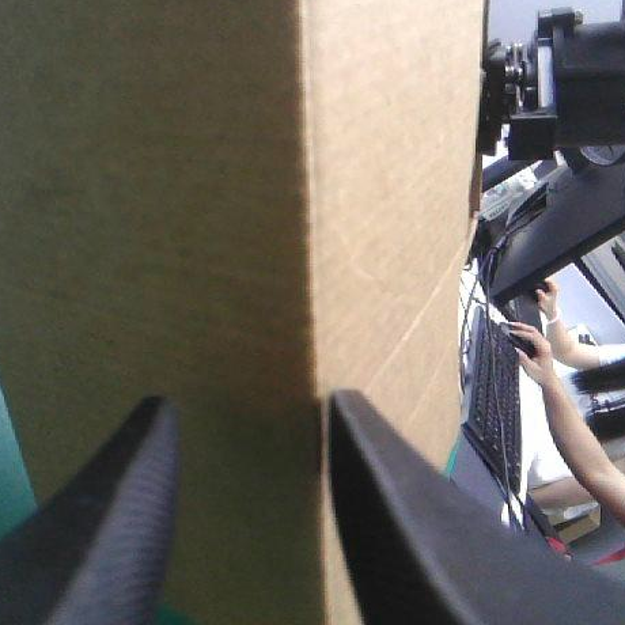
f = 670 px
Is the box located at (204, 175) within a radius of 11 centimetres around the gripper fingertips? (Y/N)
Y
